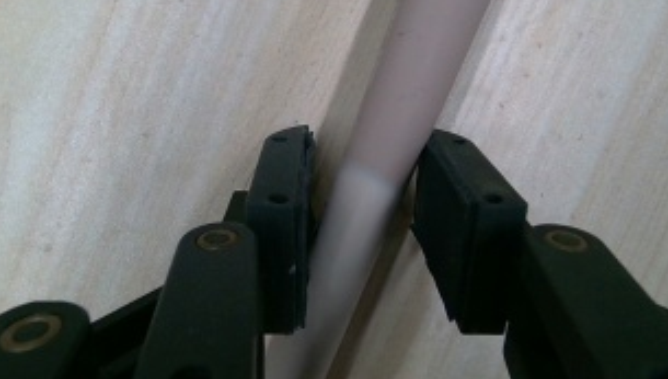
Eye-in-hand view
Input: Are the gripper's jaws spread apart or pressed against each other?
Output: Spread apart, with a rod-like object between them.
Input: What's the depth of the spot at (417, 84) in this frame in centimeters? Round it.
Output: Approximately 9cm.
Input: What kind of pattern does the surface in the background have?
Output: It has a pale, streaky wood-grain pattern.
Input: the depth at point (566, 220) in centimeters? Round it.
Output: Approximately 12cm.
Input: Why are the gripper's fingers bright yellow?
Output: They aren't yellow; they're black.
